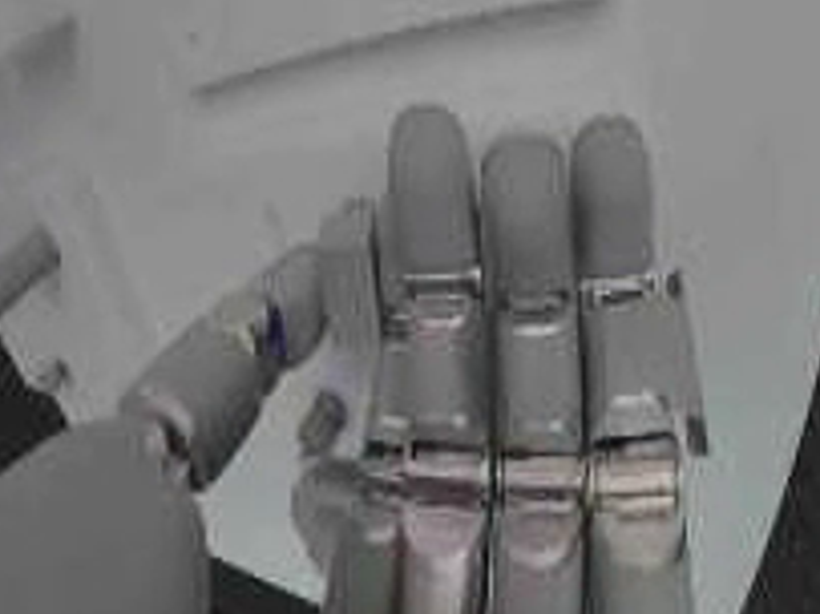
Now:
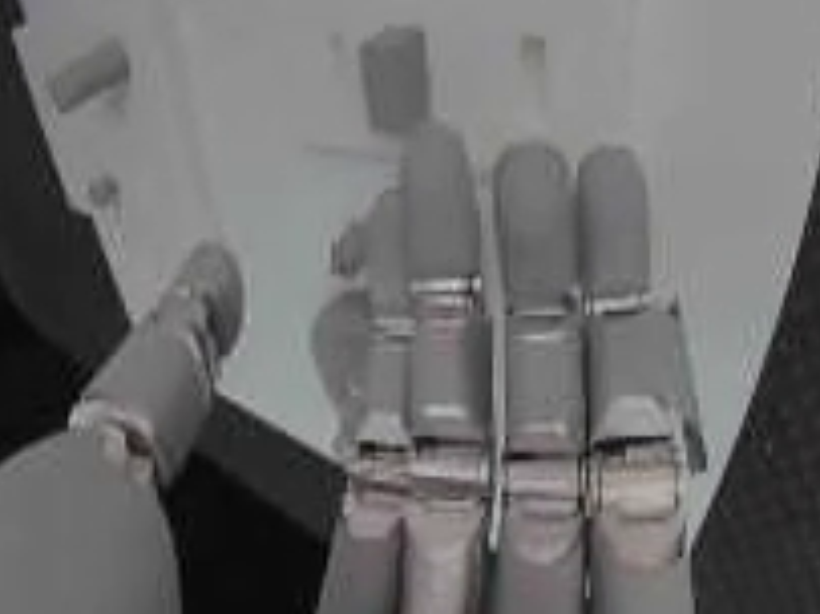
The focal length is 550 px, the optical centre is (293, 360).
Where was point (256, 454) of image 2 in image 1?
[249, 603]
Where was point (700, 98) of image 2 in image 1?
[697, 229]
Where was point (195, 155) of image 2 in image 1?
[141, 338]
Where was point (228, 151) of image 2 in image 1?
[174, 331]
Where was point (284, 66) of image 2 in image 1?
[221, 247]
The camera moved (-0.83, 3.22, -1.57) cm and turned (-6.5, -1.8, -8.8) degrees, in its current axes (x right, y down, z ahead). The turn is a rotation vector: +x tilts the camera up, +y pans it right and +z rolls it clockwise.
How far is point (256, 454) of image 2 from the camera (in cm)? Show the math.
Match in image 1: (249, 603)
Lens distortion: too large to triangulate
Depth by eye ≈ 38.3 cm
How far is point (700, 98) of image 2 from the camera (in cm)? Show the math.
Match in image 1: (697, 229)
Lens distortion: too large to triangulate
Depth by eye ≈ 10.7 cm
